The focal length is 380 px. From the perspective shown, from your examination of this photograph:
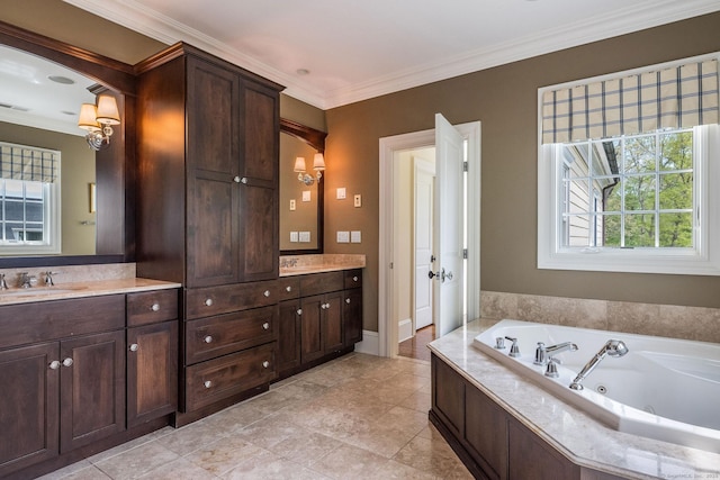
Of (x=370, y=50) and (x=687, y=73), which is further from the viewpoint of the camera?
(x=370, y=50)

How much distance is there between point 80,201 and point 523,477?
287cm

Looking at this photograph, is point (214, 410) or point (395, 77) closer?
point (214, 410)

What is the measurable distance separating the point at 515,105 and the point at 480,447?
100 inches

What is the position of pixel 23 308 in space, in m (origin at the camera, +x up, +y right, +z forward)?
(-0.32, -1.57, 1.80)

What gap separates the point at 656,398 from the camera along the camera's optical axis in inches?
80.8

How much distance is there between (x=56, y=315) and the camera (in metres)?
1.90

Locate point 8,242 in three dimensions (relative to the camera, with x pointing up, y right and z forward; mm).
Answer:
(-13, -1979, 2166)

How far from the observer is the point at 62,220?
2400 millimetres

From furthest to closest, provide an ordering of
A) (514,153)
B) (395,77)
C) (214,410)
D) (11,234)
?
1. (395,77)
2. (514,153)
3. (214,410)
4. (11,234)

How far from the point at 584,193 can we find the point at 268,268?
249 centimetres

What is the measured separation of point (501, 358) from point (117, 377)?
2102mm

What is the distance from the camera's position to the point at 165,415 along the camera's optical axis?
7.82ft

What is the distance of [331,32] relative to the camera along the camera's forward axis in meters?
2.92

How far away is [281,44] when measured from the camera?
10.2 feet

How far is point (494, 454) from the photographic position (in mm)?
1705

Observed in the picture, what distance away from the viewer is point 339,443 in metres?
2.21

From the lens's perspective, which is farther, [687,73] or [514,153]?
[514,153]

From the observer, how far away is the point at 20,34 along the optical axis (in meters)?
2.14

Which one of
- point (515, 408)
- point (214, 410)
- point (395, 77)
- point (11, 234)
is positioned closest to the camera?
point (515, 408)

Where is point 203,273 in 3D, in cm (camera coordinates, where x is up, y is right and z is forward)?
(-22, -101, 248)

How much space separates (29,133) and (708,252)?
425 cm

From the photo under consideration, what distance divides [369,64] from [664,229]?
2663 mm
